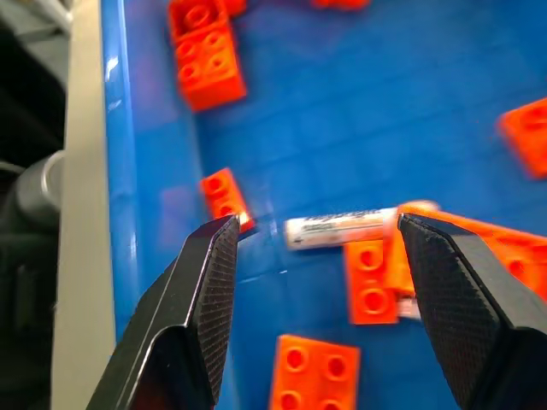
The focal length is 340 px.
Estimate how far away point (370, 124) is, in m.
0.170
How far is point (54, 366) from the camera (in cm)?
15.9
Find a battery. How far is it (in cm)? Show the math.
Pixel: (326, 231)
Endpoints: (340, 214), (343, 242)
Apparent size = √((343 - 340)² + (242 - 214)²) = 28 px
Real size ≈ 1.3 cm
Distance from the camera = focal length · real size / apparent size = 340 · 1.3 / 28 = 15.8 cm
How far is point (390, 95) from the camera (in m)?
0.174
